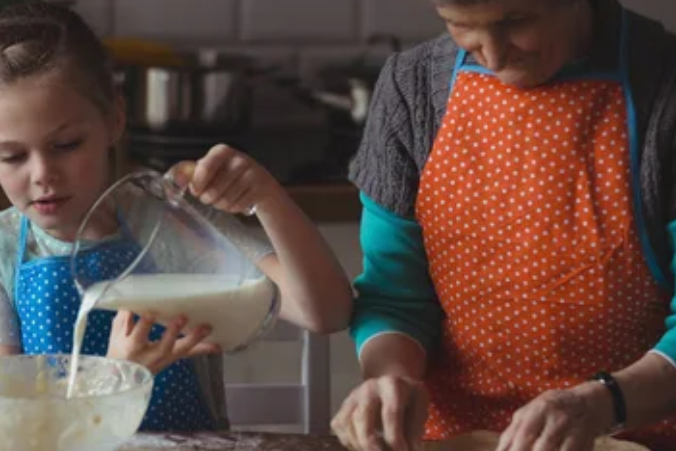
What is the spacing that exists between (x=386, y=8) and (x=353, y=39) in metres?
0.09

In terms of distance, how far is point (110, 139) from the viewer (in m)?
1.91

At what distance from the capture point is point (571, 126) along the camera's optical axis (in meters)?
1.81

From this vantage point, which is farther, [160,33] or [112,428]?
[160,33]

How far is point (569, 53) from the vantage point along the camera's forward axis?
1.81m

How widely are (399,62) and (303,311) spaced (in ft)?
1.01

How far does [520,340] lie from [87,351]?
475 mm

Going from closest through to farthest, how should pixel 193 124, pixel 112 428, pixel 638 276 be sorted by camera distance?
pixel 112 428 < pixel 638 276 < pixel 193 124

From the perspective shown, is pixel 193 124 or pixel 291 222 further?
pixel 193 124

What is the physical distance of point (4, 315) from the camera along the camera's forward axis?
1891 mm

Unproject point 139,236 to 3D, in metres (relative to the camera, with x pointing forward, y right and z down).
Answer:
(1.94, -0.22, 0.01)

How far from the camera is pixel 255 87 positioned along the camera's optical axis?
3216 mm

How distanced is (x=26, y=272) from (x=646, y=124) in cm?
69

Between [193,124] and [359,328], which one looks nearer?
[359,328]

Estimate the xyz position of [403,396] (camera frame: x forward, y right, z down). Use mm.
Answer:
(1596, 60, 157)

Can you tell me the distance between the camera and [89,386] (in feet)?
5.39

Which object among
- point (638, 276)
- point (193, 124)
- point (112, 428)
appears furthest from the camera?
point (193, 124)

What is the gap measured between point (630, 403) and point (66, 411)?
53cm

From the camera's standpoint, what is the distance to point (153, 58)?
296cm

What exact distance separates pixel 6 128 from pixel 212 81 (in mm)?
1023

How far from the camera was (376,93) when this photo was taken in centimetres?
197

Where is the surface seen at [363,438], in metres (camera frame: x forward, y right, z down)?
(1.59, 0.02, 0.20)

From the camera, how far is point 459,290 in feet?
6.22
